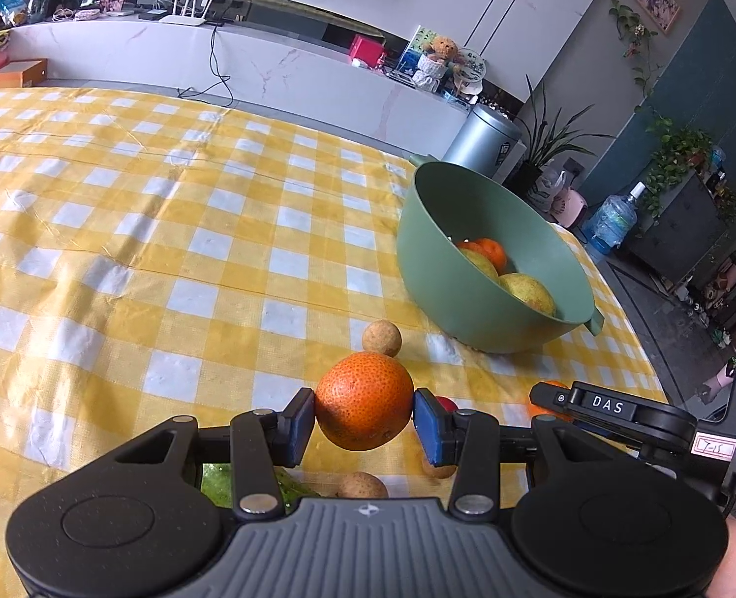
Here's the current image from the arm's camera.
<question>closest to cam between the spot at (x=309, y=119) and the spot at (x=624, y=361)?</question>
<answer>The spot at (x=624, y=361).</answer>
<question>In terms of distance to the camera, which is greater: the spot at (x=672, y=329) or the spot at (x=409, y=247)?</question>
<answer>The spot at (x=672, y=329).</answer>
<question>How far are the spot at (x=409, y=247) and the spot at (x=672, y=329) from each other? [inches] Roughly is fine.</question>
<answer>Roughly 118 inches.</answer>
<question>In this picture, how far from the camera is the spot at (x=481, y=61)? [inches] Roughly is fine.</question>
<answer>Roughly 61 inches.</answer>
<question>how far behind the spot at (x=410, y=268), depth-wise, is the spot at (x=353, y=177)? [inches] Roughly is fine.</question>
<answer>Roughly 5 inches.</answer>
